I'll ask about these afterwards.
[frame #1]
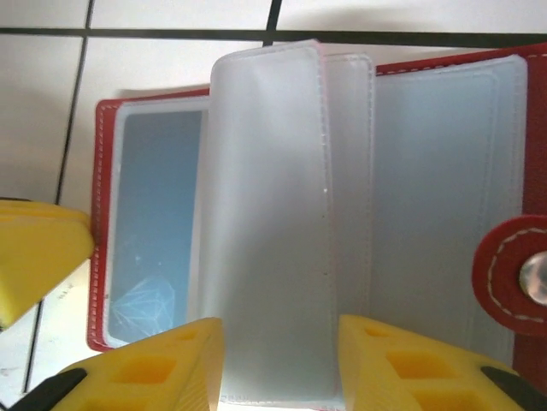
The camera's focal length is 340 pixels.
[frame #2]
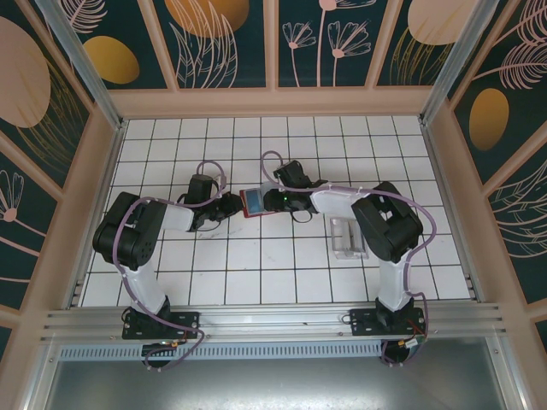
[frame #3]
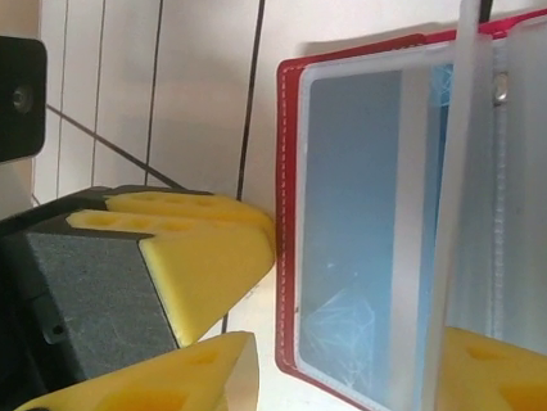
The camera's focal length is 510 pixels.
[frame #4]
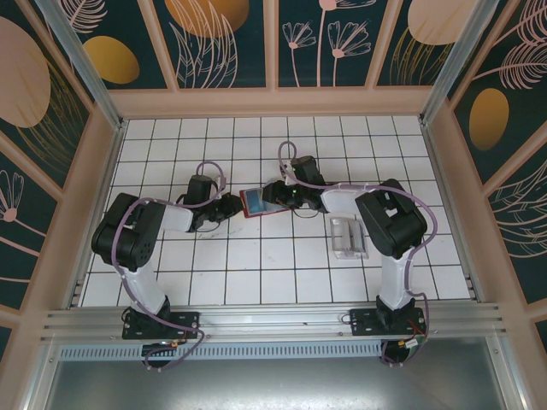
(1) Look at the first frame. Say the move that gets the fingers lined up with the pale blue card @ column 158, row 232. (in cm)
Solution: 4.4 cm left; 1.0 cm up
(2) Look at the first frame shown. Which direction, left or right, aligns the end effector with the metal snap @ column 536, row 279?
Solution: Right
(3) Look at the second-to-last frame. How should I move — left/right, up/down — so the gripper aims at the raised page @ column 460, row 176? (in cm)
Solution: 2.7 cm right; 2.0 cm up
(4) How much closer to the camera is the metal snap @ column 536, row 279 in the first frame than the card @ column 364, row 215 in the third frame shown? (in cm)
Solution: 7.9 cm
